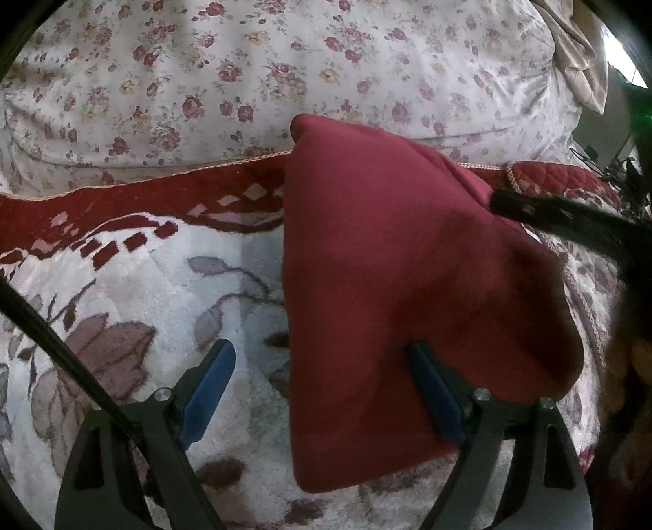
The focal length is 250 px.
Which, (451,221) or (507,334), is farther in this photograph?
(451,221)

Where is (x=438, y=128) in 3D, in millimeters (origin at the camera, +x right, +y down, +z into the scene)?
(166, -206, 287)

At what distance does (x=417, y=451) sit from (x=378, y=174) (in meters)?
0.152

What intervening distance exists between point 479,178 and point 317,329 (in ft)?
0.682

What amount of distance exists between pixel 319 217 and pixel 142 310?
12.7cm

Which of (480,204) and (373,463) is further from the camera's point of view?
(480,204)

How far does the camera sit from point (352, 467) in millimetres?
75

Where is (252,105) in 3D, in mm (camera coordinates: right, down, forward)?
(-80, -191, 232)

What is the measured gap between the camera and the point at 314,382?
94mm

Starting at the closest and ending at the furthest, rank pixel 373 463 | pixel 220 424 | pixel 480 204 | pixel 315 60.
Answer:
pixel 373 463
pixel 220 424
pixel 480 204
pixel 315 60

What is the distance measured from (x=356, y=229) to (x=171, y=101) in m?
0.273

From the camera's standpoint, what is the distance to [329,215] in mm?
129

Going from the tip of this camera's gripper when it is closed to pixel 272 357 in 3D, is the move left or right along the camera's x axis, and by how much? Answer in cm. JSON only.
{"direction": "left", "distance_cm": 2.7}

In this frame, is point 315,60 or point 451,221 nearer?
point 451,221

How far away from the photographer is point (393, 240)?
12.4 centimetres

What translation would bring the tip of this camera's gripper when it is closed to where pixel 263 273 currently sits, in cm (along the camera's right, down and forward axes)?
(-3.9, -3.4, 3.5)

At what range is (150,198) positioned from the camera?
213 mm

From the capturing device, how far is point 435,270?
0.395 feet

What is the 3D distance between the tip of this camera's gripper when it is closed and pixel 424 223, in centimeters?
8.6

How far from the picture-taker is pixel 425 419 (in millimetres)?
80

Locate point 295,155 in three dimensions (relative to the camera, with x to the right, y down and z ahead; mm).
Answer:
(-20, -84, 166)

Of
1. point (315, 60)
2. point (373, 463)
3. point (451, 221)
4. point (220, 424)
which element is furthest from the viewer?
point (315, 60)

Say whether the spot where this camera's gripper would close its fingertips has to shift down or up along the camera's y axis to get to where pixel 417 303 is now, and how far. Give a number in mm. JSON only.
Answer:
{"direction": "up", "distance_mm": 20}

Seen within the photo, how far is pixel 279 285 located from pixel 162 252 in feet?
0.324

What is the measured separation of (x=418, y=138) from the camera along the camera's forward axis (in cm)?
29.0

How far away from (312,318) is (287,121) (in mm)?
248

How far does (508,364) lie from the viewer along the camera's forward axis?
96 millimetres
